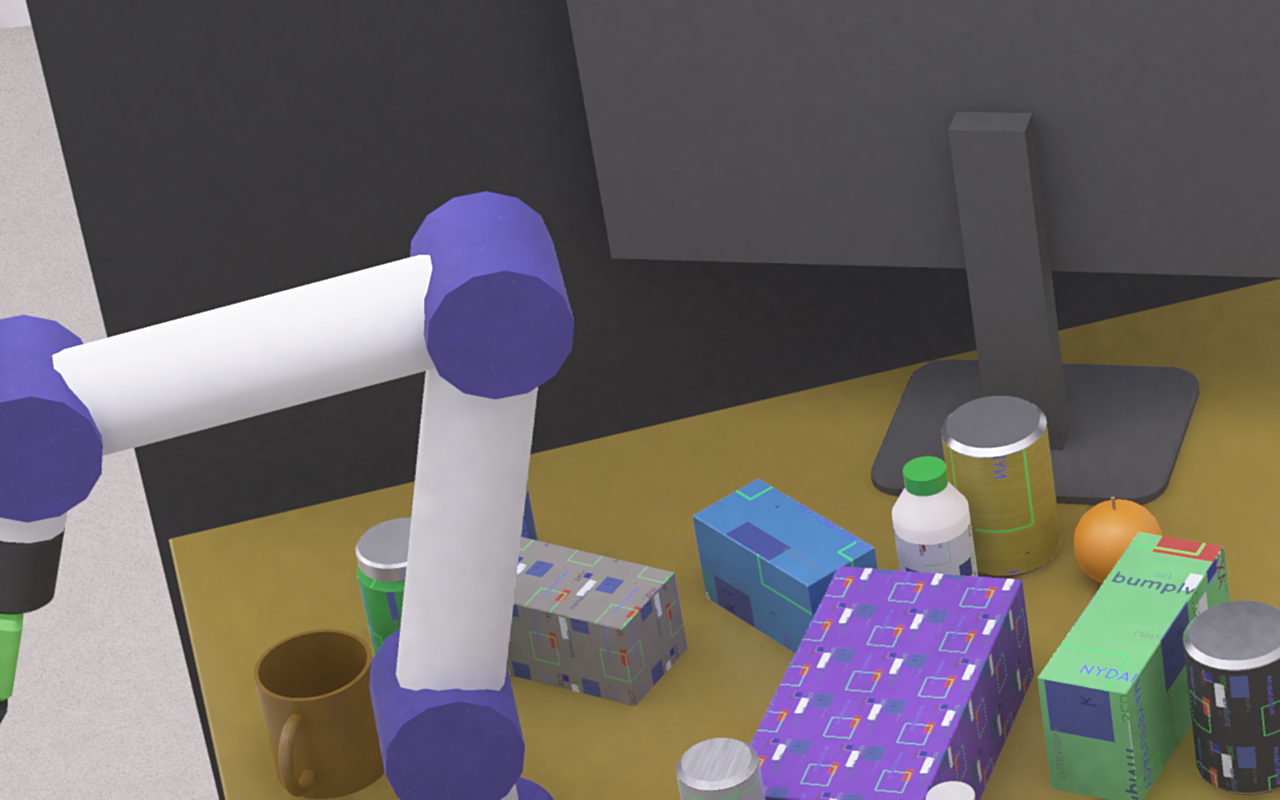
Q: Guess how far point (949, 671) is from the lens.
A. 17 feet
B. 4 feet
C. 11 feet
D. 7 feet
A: C. 11 feet
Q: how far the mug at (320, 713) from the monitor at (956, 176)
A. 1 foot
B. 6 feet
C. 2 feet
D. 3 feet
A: C. 2 feet
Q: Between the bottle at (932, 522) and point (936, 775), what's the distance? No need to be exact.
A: 1 foot
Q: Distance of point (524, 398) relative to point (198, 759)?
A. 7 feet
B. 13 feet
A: A. 7 feet
